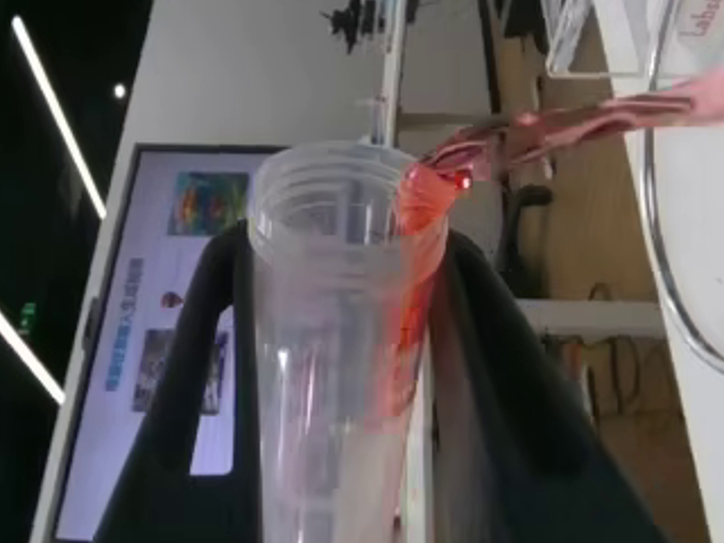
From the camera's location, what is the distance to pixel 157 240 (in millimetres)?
3272

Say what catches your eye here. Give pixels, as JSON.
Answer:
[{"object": "tube", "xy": [333, 417]}]

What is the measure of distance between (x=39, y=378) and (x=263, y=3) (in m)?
2.997

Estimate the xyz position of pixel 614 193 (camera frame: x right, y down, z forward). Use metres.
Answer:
(0.810, -0.253, 2.482)

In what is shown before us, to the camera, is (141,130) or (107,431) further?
(141,130)

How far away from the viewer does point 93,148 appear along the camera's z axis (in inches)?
210.90

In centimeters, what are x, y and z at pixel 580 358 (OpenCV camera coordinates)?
(78.3, 31.8, 275.8)

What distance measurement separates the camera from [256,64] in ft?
13.716

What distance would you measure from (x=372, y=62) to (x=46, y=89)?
247.2cm

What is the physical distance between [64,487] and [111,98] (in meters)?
3.481

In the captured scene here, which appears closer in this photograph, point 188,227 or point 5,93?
point 188,227

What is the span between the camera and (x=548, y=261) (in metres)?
3.199

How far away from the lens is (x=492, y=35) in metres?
4.475

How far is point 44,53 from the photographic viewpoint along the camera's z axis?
5.018m

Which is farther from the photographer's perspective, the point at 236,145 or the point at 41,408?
the point at 41,408

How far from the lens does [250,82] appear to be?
4119mm

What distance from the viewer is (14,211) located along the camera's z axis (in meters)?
4.770

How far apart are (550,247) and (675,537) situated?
1.436 metres
